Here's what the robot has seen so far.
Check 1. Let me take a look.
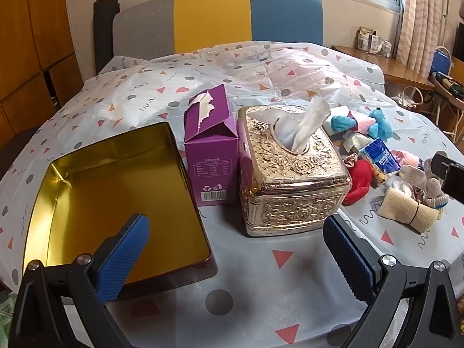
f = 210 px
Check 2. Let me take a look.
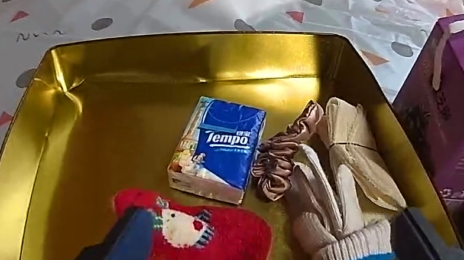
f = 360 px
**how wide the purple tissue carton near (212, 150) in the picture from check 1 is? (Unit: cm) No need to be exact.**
About 6 centimetres, judging by the image.

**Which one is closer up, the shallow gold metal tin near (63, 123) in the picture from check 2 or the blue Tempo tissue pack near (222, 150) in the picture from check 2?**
The blue Tempo tissue pack is in front.

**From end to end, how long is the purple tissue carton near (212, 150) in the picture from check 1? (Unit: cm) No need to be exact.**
Somewhere around 16 centimetres.

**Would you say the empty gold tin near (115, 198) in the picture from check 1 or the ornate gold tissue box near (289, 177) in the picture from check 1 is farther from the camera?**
The empty gold tin sits farther back.

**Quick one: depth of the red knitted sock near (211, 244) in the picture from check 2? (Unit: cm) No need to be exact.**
It's about 20 centimetres away.

